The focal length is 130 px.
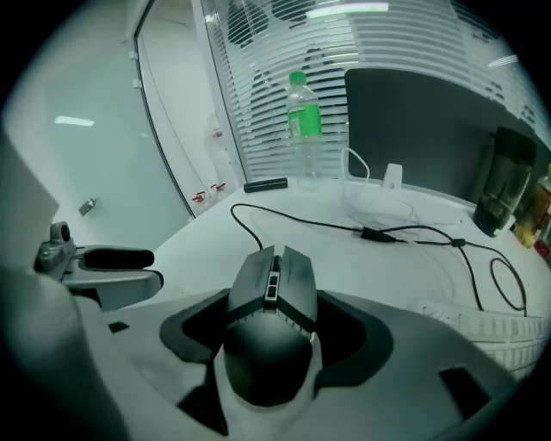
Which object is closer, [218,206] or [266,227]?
[266,227]

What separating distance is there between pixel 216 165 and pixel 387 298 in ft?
5.537

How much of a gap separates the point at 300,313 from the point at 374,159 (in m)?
0.312

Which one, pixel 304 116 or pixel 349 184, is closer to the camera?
pixel 304 116

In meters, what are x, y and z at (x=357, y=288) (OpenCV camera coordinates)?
(0.077, 0.060, 0.104)

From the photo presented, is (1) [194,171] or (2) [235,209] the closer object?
(2) [235,209]

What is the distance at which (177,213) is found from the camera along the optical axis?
3.394 feet

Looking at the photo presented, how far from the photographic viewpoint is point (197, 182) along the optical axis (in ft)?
4.044

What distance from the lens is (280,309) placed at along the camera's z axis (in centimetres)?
8.6

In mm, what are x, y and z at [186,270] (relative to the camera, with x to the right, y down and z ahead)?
(-131, 66, 163)

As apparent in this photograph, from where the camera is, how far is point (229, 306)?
0.081 m

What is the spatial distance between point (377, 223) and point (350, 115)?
21.9 cm

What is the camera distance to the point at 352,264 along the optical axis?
0.125 m

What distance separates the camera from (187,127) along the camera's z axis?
98.2 centimetres

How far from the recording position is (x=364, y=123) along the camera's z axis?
0.189 m

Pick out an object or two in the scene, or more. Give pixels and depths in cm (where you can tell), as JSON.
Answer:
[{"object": "green-capped clear plastic bottle", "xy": [304, 129]}, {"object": "black angular wired computer mouse", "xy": [270, 293], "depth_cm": 9.2}, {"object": "black cable", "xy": [344, 226]}]

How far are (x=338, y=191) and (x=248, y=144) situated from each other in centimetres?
34.6

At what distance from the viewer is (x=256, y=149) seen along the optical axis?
1.332 ft
